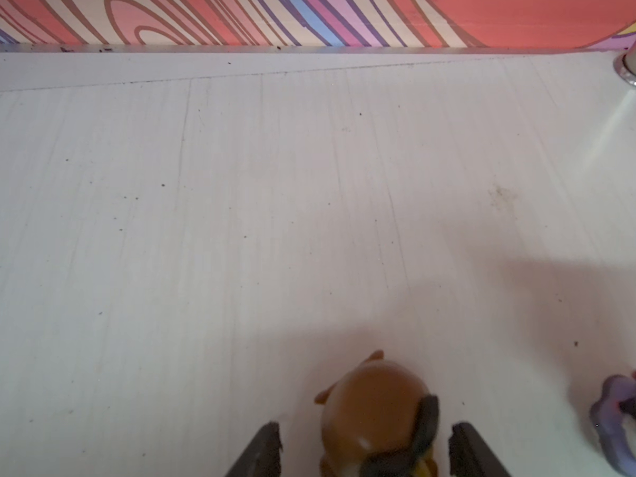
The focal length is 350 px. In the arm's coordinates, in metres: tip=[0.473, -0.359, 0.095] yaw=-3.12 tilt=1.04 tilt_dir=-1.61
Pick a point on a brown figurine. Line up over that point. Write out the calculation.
Brown figurine: at (372, 406)
Where the gripper would land: (365, 444)
Error right in the picture: about -0.001 m
Error up in the picture: about 0.005 m
Picture right, in the arm's axes = (cos(yaw), sin(yaw)) = (cos(-3.12), sin(-3.12)) = (-1.000, -0.022)
Picture up, in the arm's axes = (-sin(yaw), cos(yaw)) = (0.022, -1.000)
Move = error right * picture right + error up * picture up = -0.001 * (-1.000, -0.022) + 0.005 * (0.022, -1.000) = (0.001, -0.005) m
Goal = tip + move = (0.473, -0.359) + (0.001, -0.005) = (0.474, -0.364) m
Distance to move = sqrt(0.001^2 + (-0.005)^2) = 0.005 m
Lined up already (within 0.02 m)? 0.005 < 0.02, so yes
